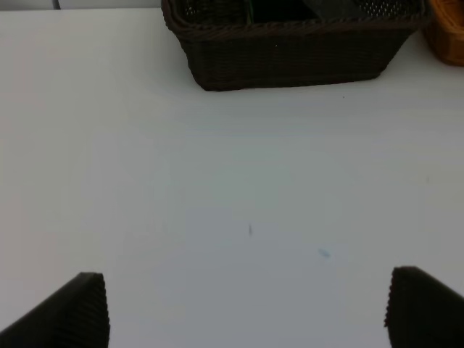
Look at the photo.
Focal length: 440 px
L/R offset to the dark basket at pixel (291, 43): 5.8 cm right
